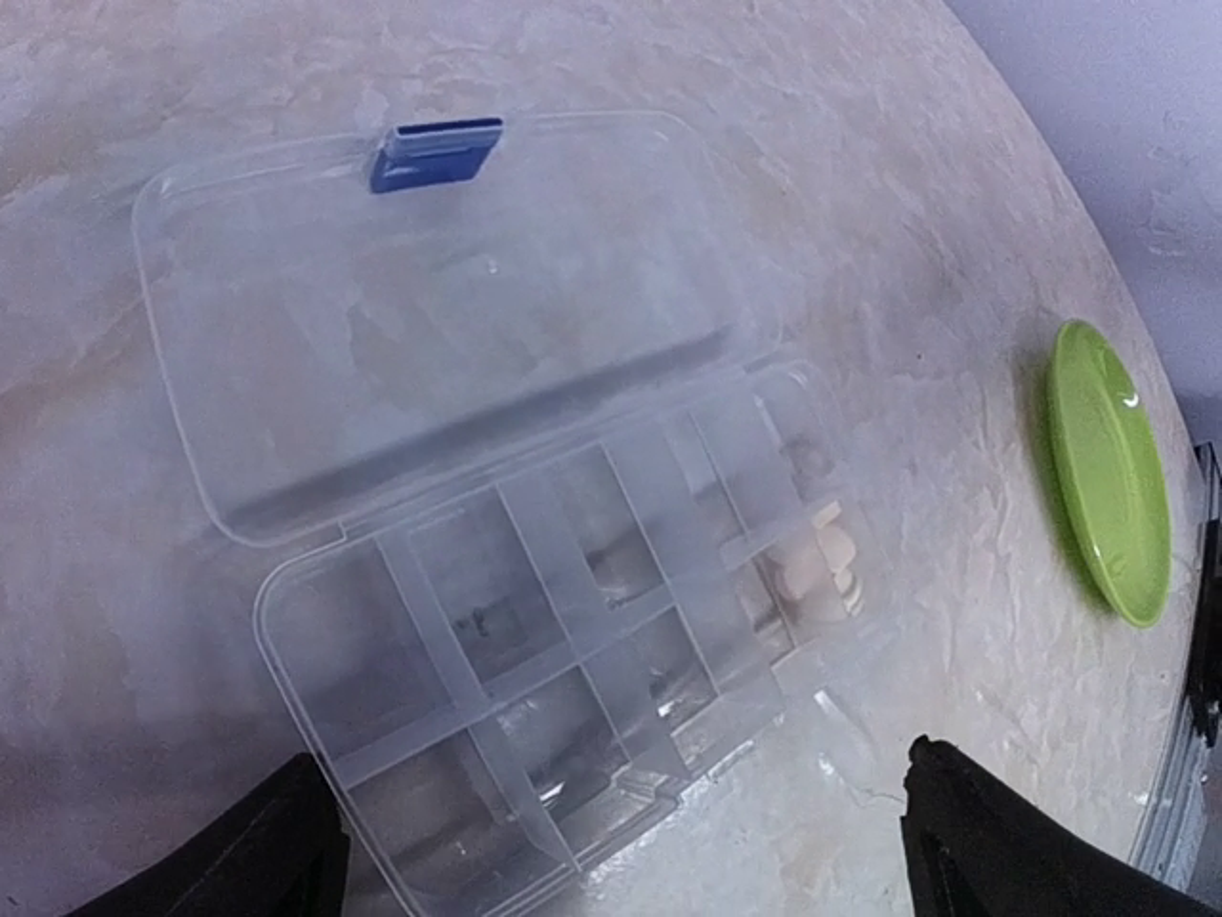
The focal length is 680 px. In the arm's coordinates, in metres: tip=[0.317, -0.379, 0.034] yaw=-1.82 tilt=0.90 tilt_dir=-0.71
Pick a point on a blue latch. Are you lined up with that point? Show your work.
Blue latch: pixel (436, 153)
Spot straight below the gripper: (551, 773)
Gap right in the picture ≈ -0.034 m
Gap up in the picture ≈ 0.121 m
Picture right, in the arm's axes = (cos(yaw), sin(yaw)) = (cos(-1.82), sin(-1.82)) = (-0.247, -0.969)
Picture up, in the arm's axes = (-sin(yaw), cos(yaw)) = (0.969, -0.247)
Move = gap right × picture right + gap up × picture up = -0.034 × (-0.247, -0.969) + 0.121 × (0.969, -0.247) = (0.126, 0.003) m
New position = tip + move = (0.317, -0.379) + (0.126, 0.003) = (0.443, -0.376) m
Length of the move = √(0.126² + 0.003²) = 0.126 m
Lined up (within 0.02 m)? 0.126 ≥ 0.02, so no
